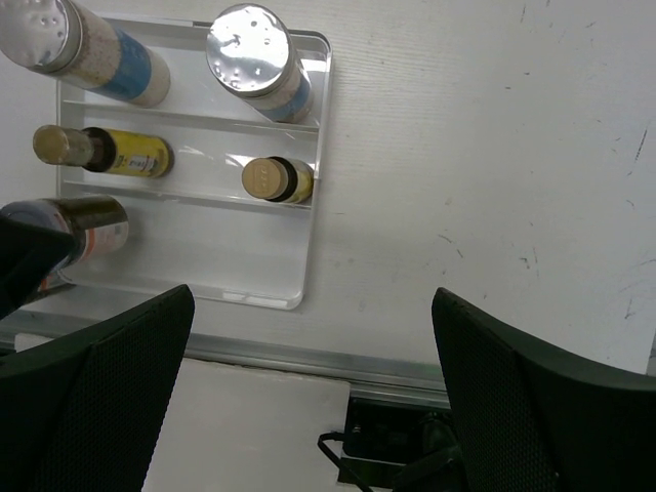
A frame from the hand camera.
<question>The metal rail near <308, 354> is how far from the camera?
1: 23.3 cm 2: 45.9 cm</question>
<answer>2</answer>
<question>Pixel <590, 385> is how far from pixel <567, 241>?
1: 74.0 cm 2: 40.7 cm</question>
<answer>2</answer>
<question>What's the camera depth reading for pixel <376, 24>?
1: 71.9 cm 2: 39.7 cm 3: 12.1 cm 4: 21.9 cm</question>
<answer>2</answer>
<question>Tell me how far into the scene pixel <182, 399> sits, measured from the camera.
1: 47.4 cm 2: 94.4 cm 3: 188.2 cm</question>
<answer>1</answer>
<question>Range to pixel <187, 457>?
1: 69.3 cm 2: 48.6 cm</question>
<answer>2</answer>
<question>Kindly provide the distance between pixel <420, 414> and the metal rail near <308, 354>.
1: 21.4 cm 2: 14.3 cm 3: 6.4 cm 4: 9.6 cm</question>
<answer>2</answer>
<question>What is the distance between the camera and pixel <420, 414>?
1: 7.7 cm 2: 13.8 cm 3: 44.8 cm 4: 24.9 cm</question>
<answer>3</answer>
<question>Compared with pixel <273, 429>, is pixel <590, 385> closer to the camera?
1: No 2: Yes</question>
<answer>2</answer>
